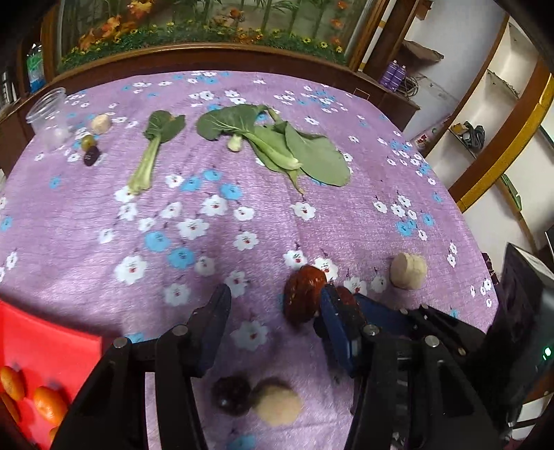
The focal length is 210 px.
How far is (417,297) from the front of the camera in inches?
7.59

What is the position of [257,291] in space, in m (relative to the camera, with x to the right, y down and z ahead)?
(-0.014, 0.044, 0.157)

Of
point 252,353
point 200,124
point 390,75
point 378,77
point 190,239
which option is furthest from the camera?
point 378,77

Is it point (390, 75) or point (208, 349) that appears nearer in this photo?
point (208, 349)

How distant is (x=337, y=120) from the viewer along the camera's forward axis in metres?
0.365

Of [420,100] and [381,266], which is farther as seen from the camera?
[420,100]

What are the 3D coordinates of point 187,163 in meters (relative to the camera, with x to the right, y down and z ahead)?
(-0.096, -0.075, 0.208)

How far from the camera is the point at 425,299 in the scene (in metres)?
0.194

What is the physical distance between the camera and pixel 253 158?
0.778 ft

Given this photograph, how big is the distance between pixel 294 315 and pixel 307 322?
0.016m

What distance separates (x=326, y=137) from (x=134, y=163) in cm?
26.8

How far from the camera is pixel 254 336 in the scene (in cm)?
13.9

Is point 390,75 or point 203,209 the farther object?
point 390,75

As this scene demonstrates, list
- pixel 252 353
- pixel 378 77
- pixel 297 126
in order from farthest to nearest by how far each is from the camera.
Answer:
pixel 378 77 → pixel 297 126 → pixel 252 353

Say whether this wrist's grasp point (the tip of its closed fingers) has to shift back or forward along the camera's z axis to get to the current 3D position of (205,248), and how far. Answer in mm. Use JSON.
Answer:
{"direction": "forward", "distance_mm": 34}

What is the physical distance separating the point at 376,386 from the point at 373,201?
0.246 m

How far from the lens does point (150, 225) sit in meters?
0.161

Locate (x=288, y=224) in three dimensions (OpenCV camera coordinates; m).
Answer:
(0.011, -0.008, 0.197)

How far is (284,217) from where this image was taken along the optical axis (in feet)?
0.659

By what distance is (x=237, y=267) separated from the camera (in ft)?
0.535

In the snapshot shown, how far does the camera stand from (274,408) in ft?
0.328

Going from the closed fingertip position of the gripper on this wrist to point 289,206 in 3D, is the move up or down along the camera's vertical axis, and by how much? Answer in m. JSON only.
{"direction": "up", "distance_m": 0.061}

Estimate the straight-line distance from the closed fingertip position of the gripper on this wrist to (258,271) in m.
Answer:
0.038

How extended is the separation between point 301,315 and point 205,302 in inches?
2.76

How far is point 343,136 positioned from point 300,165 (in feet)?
0.556

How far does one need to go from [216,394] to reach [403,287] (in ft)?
0.630

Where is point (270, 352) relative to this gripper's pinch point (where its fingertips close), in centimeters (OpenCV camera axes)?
(-0.4, 5.1, 0.5)
